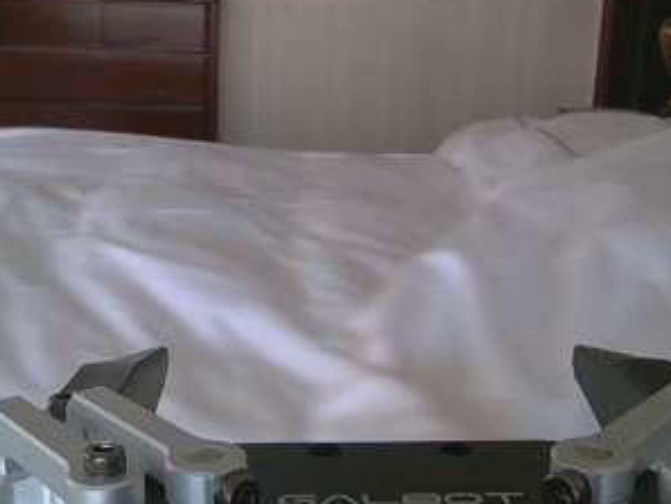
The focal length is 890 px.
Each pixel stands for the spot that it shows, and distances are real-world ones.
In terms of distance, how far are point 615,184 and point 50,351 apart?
478mm

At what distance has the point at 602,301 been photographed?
0.544 m

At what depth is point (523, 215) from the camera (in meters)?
0.605

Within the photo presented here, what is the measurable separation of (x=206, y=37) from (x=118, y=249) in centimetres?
218.2

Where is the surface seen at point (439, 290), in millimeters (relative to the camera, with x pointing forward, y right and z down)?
(497, 57, 20)

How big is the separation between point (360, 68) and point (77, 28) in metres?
1.147

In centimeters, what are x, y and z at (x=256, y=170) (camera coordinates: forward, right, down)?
(145.1, -13.0, -13.4)

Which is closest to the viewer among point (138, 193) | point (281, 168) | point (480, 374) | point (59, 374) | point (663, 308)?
point (480, 374)

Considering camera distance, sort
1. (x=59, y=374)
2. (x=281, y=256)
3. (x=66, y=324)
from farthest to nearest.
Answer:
1. (x=281, y=256)
2. (x=66, y=324)
3. (x=59, y=374)

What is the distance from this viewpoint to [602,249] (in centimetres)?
57.7

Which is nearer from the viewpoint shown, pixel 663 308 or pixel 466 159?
pixel 663 308

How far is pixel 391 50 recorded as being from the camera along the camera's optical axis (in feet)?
11.706

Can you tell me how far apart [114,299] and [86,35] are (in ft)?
7.722

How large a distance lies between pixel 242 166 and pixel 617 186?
0.901 m

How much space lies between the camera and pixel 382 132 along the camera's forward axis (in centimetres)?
366.2

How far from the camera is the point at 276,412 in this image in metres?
0.689

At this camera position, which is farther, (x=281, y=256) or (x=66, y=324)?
(x=281, y=256)

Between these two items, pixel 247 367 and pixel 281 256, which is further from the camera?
pixel 281 256

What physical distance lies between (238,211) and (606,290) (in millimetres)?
695

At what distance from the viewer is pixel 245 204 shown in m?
1.212

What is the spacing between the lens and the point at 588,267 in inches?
22.01

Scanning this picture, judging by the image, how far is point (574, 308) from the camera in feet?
1.702

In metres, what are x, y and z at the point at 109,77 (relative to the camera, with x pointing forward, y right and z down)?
(3.051, -0.787, -0.606)
